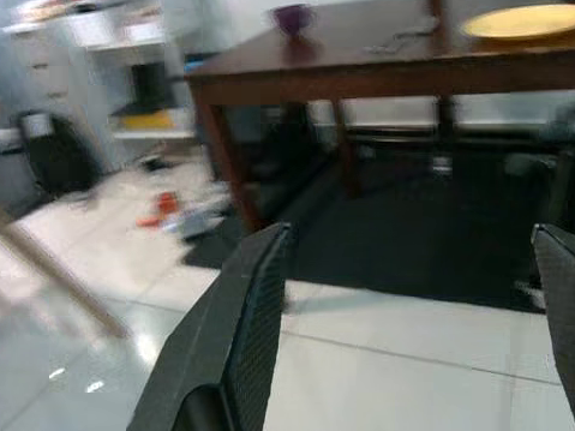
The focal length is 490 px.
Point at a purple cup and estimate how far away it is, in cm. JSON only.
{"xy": [293, 18], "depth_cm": 105.1}
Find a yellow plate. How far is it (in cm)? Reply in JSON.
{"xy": [533, 22], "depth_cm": 77.8}
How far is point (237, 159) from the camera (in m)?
1.022
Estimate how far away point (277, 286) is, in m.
0.093
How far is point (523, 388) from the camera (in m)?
0.897
